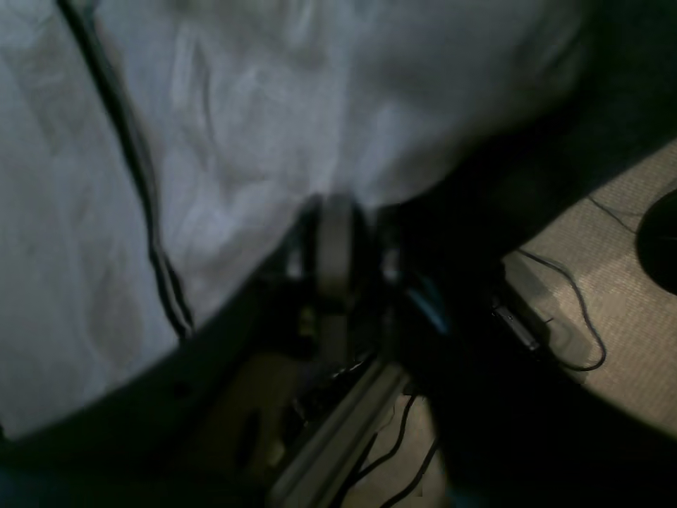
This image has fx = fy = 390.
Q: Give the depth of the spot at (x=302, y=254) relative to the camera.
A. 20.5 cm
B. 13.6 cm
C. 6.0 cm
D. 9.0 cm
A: D.
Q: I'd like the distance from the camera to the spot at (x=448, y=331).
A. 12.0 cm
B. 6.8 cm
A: B.
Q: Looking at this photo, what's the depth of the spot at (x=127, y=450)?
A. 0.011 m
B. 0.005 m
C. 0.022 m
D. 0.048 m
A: D.
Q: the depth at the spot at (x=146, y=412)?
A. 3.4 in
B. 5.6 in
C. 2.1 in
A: C.
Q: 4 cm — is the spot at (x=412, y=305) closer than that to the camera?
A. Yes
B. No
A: B.
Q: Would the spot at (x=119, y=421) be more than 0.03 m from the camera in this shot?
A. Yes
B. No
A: A.
